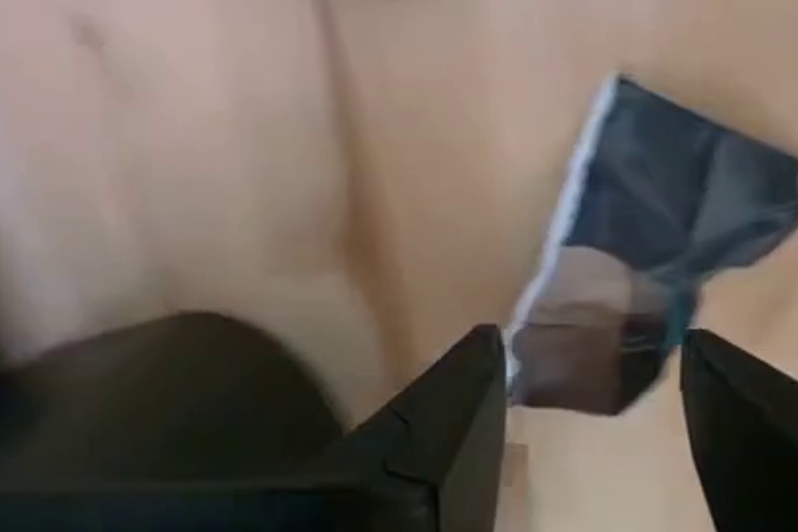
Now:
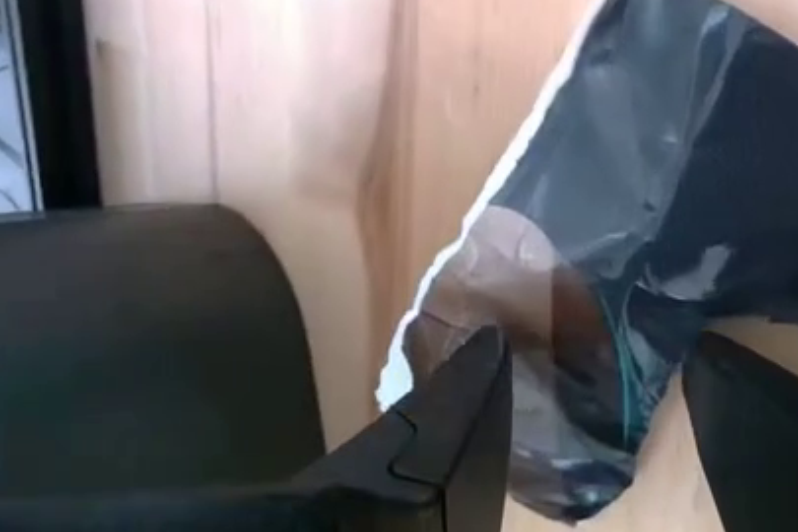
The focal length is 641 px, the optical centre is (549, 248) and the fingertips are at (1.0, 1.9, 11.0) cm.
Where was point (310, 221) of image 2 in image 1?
[294, 293]
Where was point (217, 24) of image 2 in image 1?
[132, 168]
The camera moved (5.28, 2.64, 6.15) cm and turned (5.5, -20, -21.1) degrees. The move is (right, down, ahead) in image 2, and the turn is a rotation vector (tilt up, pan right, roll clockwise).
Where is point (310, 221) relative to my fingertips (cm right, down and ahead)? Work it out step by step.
Same point in image 1: (294, 293)
Lens distortion: small
With the camera's turn undone = (294, 293) rotated by (-5.5, 20, 21.1) degrees = (515, 300)
Parallax in x = 515 - 310 = 205 px
Pixels from centre = 515 - 549 = -34 px
Depth = (focal length × move right - pixels from centre × move ahead) / parallax = (641 × 5.28 - (-34) × 6.15) / 205 = (3384.48 - (-209.1)) / 205 = 3593.58 / 205 = 17.5 cm
Right of the camera = (x - centre x) × depth / focal length = (310 - 549) × 17.5 / 641 = -6.5 cm
Down from the camera = (y - centre y) × depth / focal length = (221 - 248) × 17.5 / 641 = -0.7 cm
Offset = (right, down, depth) - fingertips = (-6.5, -0.7, 17.5) - (1.0, 1.9, 11.0) = (-7.5, -2.6, 6.5) cm
Between the fingers? no
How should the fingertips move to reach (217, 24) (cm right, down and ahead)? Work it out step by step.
Same point in image 1: (132, 168)
Lens distortion: small
With the camera's turn undone = (132, 168) rotated by (-5.5, 20, 21.1) degrees = (436, 149)
Parallax in x = 436 - 217 = 219 px
Pixels from centre = 436 - 549 = -113 px
Depth = (focal length × move right - pixels from centre × move ahead) / parallax = (641 × 5.28 - (-113) × 6.15) / 219 = (3384.48 - (-694.95)) / 219 = 4079.43 / 219 = 18.6 cm
Right of the camera = (x - centre x) × depth / focal length = (217 - 549) × 18.6 / 641 = -9.6 cm
Down from the camera = (y - centre y) × depth / focal length = (24 - 248) × 18.6 / 641 = -6.5 cm
Offset = (right, down, depth) - fingertips = (-9.6, -6.5, 18.6) - (1.0, 1.9, 11.0) = (-10.6, -8.4, 7.6) cm
Between the fingers? no
